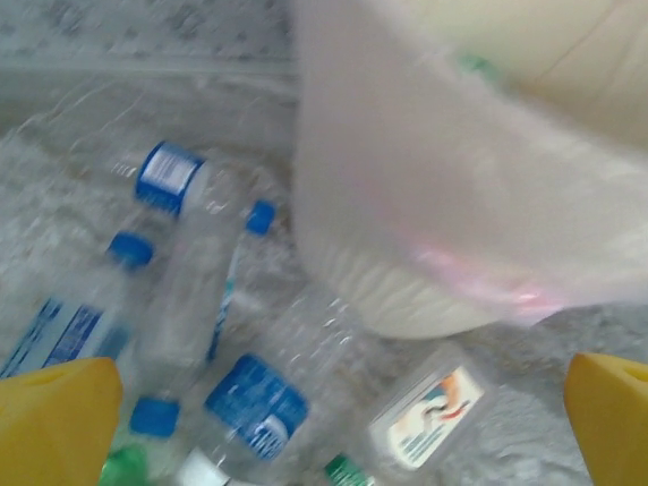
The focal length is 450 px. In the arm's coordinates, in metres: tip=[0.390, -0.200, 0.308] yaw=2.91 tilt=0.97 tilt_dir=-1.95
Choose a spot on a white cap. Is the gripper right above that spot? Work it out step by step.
White cap: at (194, 466)
Spot straight below the gripper: (269, 435)
Offset right in the image ≈ -0.046 m
Offset up in the image ≈ -0.018 m
Image right, in the arm's axes = (cos(yaw), sin(yaw)) = (cos(2.91), sin(2.91)) = (-0.973, 0.230)
Image up, in the arm's axes = (-sin(yaw), cos(yaw)) = (-0.230, -0.973)
Move = offset right × image right + offset up × image up = -0.046 × (-0.973, 0.230) + (-0.018) × (-0.230, -0.973) = (0.049, 0.007) m
Goal = tip + move = (0.390, -0.200) + (0.049, 0.007) = (0.439, -0.193) m
Length of the move = √(0.049² + 0.007²) = 0.049 m
Lined up (within 0.02 m)? 0.049 ≥ 0.02, so no
